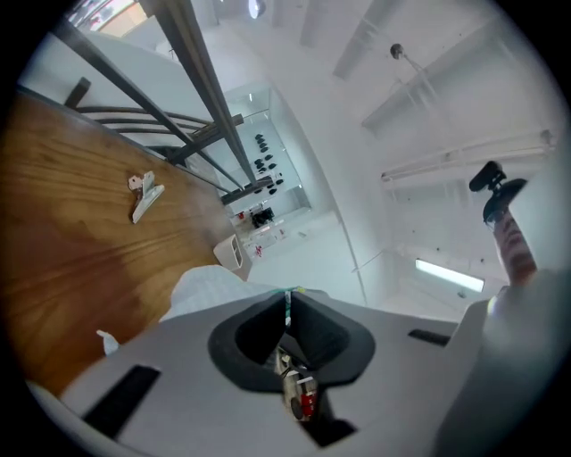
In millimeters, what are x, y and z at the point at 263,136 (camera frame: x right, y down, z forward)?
(-714, -2867, 3777)

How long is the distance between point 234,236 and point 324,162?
223.0 cm

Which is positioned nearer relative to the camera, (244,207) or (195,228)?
(195,228)

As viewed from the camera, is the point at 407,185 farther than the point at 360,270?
No

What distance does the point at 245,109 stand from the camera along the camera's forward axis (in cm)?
316.8

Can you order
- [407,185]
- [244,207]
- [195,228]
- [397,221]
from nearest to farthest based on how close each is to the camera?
[195,228] < [407,185] < [397,221] < [244,207]

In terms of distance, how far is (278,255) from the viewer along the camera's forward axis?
227.6 cm

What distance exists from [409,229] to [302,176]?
3.167 metres

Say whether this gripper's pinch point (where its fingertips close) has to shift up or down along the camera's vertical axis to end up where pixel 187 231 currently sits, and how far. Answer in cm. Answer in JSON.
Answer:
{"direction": "up", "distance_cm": 3.5}

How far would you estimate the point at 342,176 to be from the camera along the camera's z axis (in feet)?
7.477

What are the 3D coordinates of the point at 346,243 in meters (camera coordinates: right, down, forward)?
(1.171, 0.338, 2.444)

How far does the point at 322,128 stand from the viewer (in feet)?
7.019

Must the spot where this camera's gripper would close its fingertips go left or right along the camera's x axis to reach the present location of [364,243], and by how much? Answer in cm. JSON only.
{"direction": "right", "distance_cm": 157.9}

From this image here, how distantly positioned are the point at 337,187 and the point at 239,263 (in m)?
2.245

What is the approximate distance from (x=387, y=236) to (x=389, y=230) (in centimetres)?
12.7

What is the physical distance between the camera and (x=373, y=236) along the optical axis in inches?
98.12

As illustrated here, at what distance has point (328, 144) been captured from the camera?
218.5cm

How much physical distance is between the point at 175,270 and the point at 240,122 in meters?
2.770

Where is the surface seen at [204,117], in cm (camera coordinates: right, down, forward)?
(-136.2, -182.2, 167.0)

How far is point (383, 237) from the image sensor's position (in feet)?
8.313

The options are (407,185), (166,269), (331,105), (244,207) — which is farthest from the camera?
(244,207)

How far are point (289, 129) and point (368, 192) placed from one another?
2.823m

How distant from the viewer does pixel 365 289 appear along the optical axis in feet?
8.497

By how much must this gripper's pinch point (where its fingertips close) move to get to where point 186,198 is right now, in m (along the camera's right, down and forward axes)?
(-0.385, -0.157, 0.326)

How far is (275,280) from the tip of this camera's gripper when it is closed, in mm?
2404

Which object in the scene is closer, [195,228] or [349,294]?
[195,228]

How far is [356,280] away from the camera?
2.551 m
